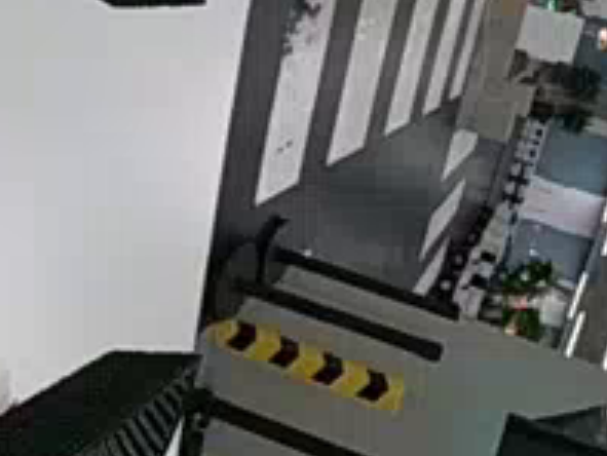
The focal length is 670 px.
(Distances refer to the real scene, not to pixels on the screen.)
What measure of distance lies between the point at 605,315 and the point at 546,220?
527.8cm

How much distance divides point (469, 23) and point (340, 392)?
401.4 centimetres

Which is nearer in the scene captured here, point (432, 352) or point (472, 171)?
point (432, 352)

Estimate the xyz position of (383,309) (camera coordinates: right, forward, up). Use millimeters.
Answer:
(403, 3317, -401)

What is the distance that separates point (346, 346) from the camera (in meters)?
2.855

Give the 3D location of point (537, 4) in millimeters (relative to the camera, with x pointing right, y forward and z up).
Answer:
(2995, 8069, 2888)

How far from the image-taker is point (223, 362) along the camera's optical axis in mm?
2788

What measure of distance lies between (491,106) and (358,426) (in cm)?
487.0

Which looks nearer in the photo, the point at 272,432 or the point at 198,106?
the point at 198,106

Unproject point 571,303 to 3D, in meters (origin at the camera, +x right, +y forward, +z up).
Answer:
(5.672, 13.566, -1.643)

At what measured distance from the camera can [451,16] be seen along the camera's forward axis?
4.833 metres

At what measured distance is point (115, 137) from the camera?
56.1 cm

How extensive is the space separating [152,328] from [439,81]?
4.827m

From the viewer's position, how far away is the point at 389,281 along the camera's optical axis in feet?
20.078

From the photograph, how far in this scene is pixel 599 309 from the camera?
10433mm

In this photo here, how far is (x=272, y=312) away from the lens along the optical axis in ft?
9.650

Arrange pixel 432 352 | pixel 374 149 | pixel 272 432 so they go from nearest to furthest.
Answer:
pixel 272 432
pixel 432 352
pixel 374 149

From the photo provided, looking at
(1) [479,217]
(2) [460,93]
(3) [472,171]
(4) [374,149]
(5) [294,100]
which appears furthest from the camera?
(1) [479,217]

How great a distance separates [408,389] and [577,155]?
509.53 inches

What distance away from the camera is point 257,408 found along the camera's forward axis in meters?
2.620

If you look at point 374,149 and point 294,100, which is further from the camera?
point 374,149

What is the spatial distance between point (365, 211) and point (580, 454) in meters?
2.844

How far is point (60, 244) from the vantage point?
0.548m
